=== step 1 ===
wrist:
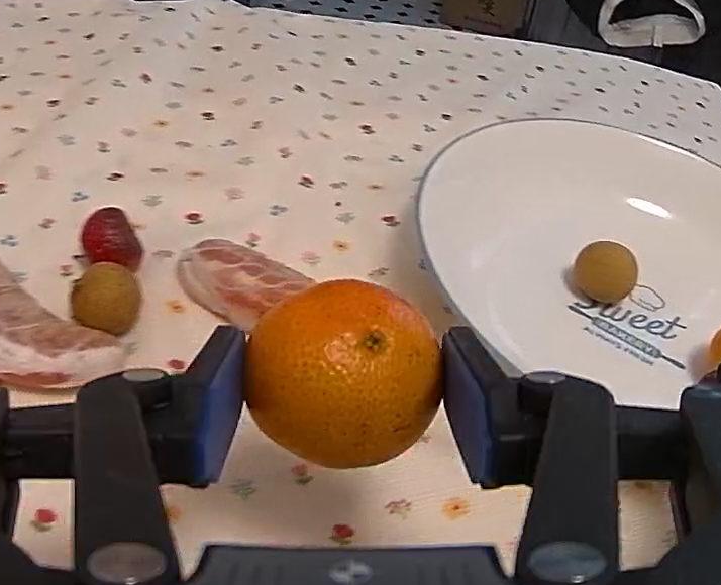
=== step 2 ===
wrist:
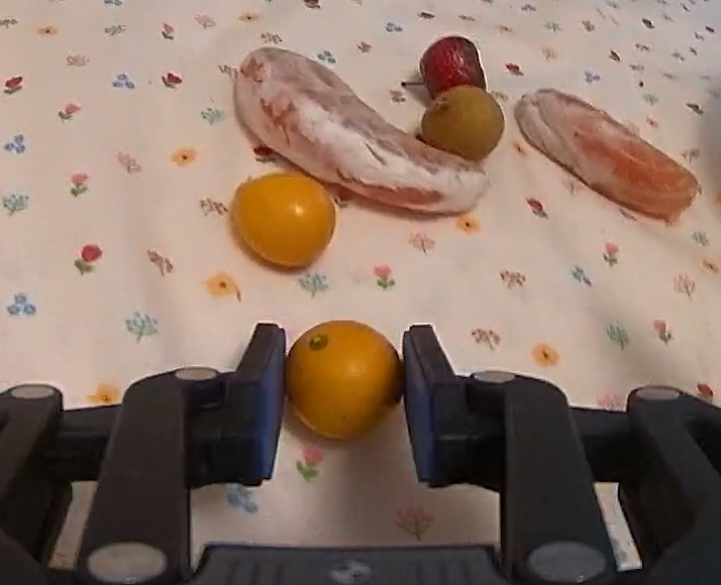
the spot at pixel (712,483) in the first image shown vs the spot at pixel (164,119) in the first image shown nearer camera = spot at pixel (712,483) in the first image shown
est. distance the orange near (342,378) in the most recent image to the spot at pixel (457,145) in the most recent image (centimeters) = 12
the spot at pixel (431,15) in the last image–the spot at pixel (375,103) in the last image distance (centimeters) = 8
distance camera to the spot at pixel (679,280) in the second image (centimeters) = 23
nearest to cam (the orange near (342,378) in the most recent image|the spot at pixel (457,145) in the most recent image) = orange near (342,378) in the most recent image
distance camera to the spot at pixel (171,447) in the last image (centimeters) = 9
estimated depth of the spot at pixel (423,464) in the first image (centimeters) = 24
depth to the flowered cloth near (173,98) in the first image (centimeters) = 39
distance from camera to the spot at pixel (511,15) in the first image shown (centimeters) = 237
